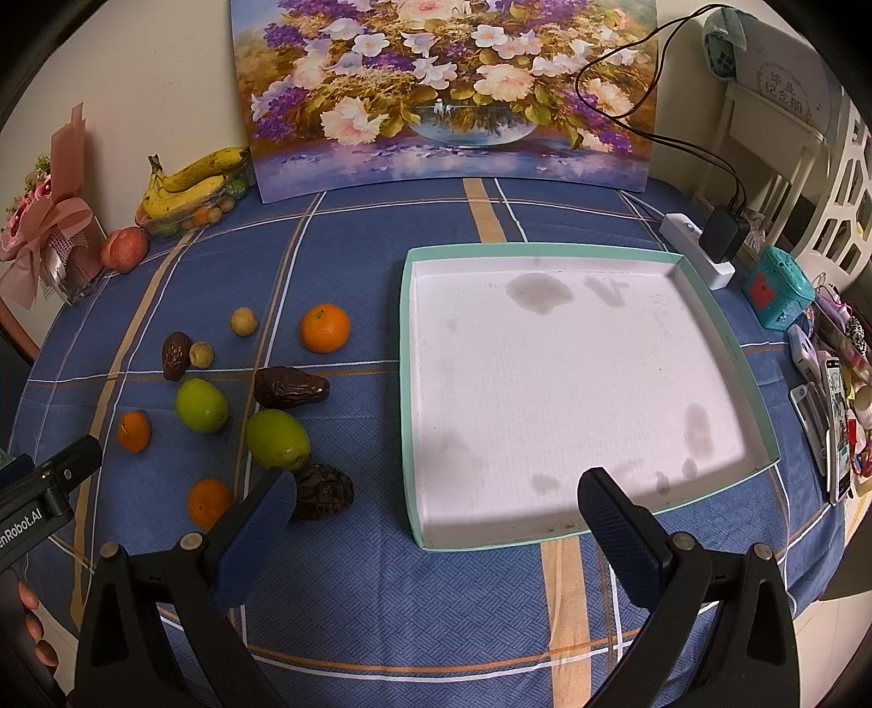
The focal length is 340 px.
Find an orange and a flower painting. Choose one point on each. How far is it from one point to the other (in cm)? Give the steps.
Orange: at (325, 328), depth ~ 23.4 cm
Flower painting: at (355, 92), depth ~ 30.2 cm
Offset in the image plane ~ 32.2 cm
Depth offset = 30.2 - 23.4 = 6.8 cm
Total distance = sqrt(offset in the image plane**2 + depth offset**2) = sqrt(32.2**2 + 6.8**2) = 32.9 cm
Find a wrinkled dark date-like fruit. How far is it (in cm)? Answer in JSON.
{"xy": [279, 386], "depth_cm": 21.0}
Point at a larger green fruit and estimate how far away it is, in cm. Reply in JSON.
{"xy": [277, 441], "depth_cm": 18.4}
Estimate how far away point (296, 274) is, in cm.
30.3
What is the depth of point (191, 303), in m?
0.296
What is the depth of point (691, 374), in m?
0.227
